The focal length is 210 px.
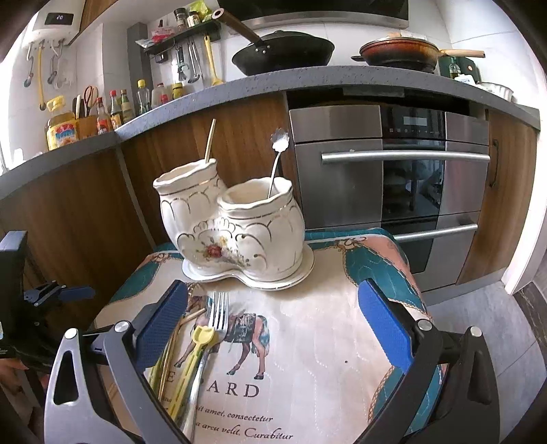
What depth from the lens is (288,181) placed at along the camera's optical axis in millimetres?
223

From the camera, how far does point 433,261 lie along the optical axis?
1.698 feet

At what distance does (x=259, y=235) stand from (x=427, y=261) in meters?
0.609

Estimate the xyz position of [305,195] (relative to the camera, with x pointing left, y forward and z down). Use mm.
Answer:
(-81, 482, -66)

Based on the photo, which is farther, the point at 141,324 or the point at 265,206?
the point at 265,206

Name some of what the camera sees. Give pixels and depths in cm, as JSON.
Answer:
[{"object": "flower-ended spoon", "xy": [278, 150], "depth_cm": 24.5}, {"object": "counter", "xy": [285, 74], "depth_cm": 33.0}, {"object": "white ceramic double-pot utensil holder", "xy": [236, 232], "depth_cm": 20.2}, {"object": "metal fork", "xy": [217, 314], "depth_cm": 22.5}, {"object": "printed tablecloth", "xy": [308, 359], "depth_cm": 15.8}, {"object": "steel oven", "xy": [393, 178], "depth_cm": 42.9}]

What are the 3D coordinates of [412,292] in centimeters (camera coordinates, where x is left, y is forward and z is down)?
(-16.2, 19.2, 7.8)

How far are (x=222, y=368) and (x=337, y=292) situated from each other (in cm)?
14.8

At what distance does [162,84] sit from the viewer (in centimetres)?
80.5

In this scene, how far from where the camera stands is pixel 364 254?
26.7 cm

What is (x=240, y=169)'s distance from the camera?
0.466 metres

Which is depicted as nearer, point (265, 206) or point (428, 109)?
point (265, 206)

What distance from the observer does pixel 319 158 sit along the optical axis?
43.4 cm

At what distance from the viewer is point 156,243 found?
1.993 ft

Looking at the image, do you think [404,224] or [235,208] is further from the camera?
[404,224]

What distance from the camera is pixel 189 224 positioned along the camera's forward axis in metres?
0.216

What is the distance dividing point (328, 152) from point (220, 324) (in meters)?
0.386

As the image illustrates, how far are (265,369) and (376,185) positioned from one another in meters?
0.443
